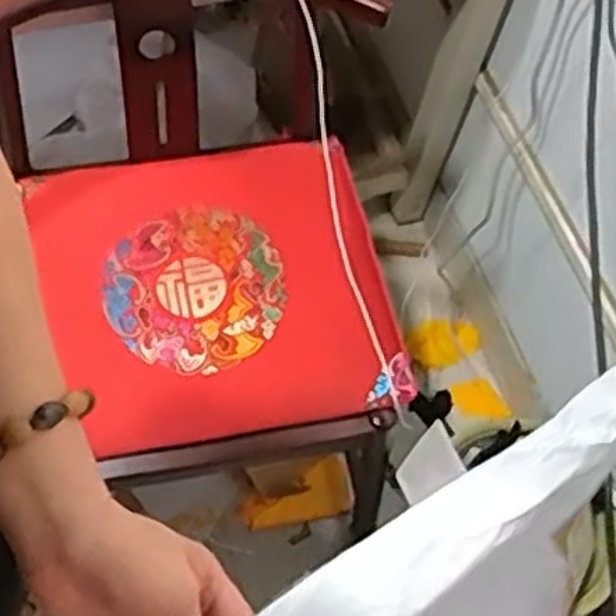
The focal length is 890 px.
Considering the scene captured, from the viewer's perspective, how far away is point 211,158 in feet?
3.989

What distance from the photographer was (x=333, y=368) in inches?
42.44

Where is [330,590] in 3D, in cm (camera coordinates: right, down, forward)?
(1.1, 15.0, 49.2)

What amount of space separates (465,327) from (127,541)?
122.0 cm

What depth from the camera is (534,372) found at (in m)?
1.453

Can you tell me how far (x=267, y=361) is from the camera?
107.7 centimetres

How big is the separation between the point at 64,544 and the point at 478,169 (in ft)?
3.830

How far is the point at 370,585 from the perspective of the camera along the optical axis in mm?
490

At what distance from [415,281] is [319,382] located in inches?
23.95

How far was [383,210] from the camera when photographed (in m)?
1.772

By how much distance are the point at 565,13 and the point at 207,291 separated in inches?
22.03

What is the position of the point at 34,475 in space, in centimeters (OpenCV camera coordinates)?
(-13.7, 8.3, 44.3)

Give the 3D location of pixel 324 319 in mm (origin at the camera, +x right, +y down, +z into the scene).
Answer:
(19, 12, 1100)

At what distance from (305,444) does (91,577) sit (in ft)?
2.114

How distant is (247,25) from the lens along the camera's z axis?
198.2cm

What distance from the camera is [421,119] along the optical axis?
1667 mm

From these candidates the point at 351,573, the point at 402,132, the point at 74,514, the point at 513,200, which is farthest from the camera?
the point at 402,132

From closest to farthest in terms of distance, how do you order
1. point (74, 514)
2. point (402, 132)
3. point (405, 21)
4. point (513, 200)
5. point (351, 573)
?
point (74, 514), point (351, 573), point (513, 200), point (405, 21), point (402, 132)

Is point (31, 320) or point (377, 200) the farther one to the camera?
point (377, 200)

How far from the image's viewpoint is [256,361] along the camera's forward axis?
1.073 metres

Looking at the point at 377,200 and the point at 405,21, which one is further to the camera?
the point at 377,200

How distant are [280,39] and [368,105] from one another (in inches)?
9.83

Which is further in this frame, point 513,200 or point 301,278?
point 513,200
